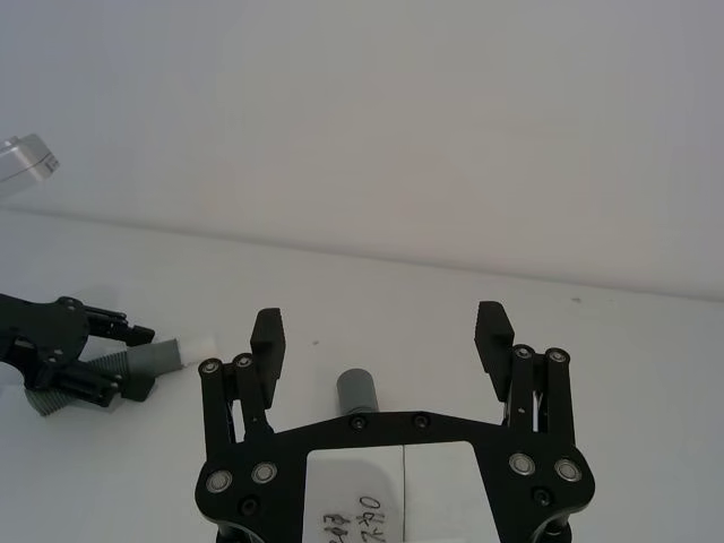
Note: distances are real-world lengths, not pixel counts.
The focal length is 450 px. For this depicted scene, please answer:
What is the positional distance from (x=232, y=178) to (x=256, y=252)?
88 mm

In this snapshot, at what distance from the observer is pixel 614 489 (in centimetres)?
29.2

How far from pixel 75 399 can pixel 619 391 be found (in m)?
0.430

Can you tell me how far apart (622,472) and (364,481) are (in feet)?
0.919

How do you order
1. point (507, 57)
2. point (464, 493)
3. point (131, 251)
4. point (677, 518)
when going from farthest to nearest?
1. point (131, 251)
2. point (507, 57)
3. point (677, 518)
4. point (464, 493)

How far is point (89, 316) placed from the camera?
1.139 ft

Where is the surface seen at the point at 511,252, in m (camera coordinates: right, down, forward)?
(0.163, -0.020, 0.489)

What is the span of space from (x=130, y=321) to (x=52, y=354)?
11.6cm

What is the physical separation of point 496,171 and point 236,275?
28.8 cm

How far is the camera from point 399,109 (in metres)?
0.420

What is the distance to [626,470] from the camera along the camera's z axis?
304mm

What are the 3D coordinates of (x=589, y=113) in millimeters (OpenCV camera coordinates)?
(201, -140, 393)

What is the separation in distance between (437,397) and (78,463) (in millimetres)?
256

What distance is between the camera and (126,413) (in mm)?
327

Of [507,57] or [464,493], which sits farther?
[507,57]

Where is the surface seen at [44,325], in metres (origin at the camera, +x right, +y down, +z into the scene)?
(-0.222, 0.038, 0.306)

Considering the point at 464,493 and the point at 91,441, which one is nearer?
the point at 464,493

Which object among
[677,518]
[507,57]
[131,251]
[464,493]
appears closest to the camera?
[464,493]

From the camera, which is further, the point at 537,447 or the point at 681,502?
the point at 681,502

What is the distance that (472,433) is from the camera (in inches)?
4.52

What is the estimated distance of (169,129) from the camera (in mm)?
482

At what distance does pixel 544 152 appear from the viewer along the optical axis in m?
0.419

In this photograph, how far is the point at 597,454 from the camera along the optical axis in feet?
1.026
